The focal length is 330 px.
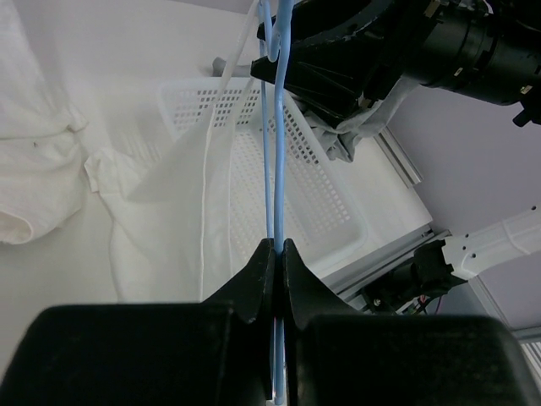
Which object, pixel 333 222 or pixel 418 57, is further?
pixel 333 222

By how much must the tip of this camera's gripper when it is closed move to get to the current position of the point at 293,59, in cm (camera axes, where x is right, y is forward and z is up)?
(1.2, 8.0, 11.9)

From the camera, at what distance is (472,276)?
530mm

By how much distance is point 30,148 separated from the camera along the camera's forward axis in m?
0.391

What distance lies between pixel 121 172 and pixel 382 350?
1.742ft

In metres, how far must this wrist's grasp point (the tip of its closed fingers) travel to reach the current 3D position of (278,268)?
0.035

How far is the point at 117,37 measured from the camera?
61.9 centimetres

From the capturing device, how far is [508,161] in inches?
29.38

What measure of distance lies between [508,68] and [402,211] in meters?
0.629

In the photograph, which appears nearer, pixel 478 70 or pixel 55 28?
pixel 478 70

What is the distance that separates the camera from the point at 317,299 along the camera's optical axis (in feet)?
0.266

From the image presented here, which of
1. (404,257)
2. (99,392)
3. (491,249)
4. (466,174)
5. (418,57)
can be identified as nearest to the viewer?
(99,392)

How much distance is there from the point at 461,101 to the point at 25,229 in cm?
88.7

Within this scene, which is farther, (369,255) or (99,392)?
(369,255)

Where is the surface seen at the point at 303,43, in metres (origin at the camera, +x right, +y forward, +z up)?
(0.019, 0.225, 0.109)

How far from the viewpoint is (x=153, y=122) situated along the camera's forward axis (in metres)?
0.572

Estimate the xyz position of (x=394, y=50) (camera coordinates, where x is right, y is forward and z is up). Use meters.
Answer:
(0.075, 0.206, 0.096)

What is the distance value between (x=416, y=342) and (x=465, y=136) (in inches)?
35.98

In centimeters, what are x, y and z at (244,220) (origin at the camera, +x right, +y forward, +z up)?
(-5.2, 56.9, -2.9)

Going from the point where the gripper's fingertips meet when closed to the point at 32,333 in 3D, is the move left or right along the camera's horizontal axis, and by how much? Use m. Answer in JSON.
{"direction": "left", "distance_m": 0.026}

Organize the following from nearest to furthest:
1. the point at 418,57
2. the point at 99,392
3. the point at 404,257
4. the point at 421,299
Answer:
1. the point at 99,392
2. the point at 418,57
3. the point at 421,299
4. the point at 404,257

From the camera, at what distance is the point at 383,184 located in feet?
2.744

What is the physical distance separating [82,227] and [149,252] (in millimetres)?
91

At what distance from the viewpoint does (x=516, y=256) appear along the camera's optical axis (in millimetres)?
481

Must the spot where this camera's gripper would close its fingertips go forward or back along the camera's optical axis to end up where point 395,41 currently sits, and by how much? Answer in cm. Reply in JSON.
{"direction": "forward", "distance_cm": 5.1}

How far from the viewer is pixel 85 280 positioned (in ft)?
1.338

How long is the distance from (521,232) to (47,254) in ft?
2.072
